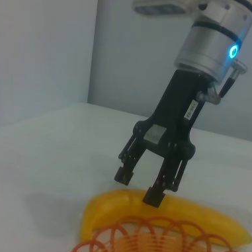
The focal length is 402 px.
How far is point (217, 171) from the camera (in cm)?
67.0
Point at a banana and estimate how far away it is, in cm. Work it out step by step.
Position in the image: (198, 221)
Endpoints: (83, 214), (233, 219)
Apparent span = √((233 - 83)² + (219 - 214)²) = 150 px
Physical span ≈ 17.6 cm
Distance = focal length · physical span / apparent span = 402 · 17.6 / 150 = 47.2 cm
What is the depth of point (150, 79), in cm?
102.6
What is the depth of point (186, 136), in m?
0.45
